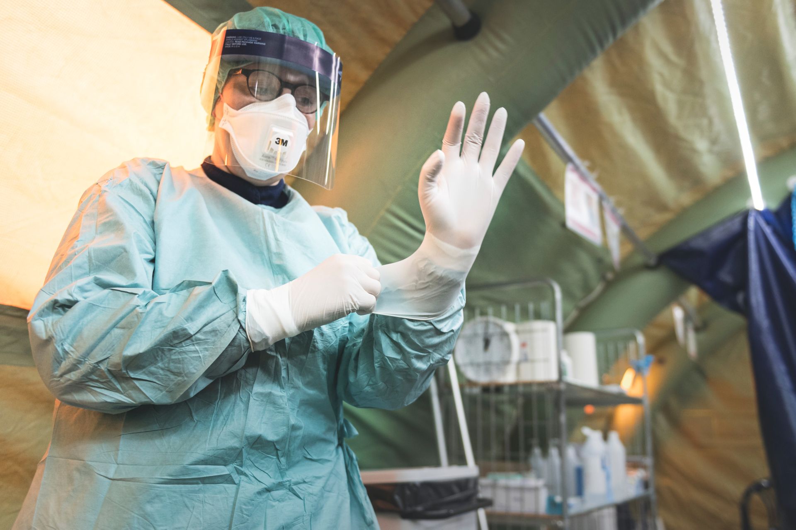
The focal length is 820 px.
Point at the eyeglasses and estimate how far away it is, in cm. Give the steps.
Pixel: (276, 87)
Edge pixels: (229, 72), (325, 101)
Size in pixels = √((325 - 229)² + (101 - 72)²) = 100 px
Actual size ≈ 14.2 cm
Distance = focal length × actual size / size in pixels = 820 × 14.2 / 100 = 116.4 cm
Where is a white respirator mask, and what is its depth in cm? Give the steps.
Pixel: (267, 136)
Edge pixels: (218, 126), (306, 143)
Size in pixels = √((306 - 218)² + (143 - 126)²) = 90 px
Actual size ≈ 12.4 cm
Distance = focal length × actual size / size in pixels = 820 × 12.4 / 90 = 113.0 cm
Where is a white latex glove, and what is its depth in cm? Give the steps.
Pixel: (451, 215)
Edge pixels: (410, 318), (488, 97)
Size in pixels = √((488 - 410)² + (318 - 97)²) = 234 px
Actual size ≈ 31.4 cm
Distance = focal length × actual size / size in pixels = 820 × 31.4 / 234 = 110.0 cm
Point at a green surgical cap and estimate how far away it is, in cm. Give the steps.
Pixel: (268, 25)
Edge pixels: (219, 66), (300, 17)
Size in pixels = √((300 - 219)² + (66 - 17)²) = 95 px
Actual size ≈ 14.3 cm
Distance = focal length × actual size / size in pixels = 820 × 14.3 / 95 = 123.4 cm
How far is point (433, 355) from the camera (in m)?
1.142
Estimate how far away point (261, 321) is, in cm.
97.5
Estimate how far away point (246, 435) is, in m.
1.014
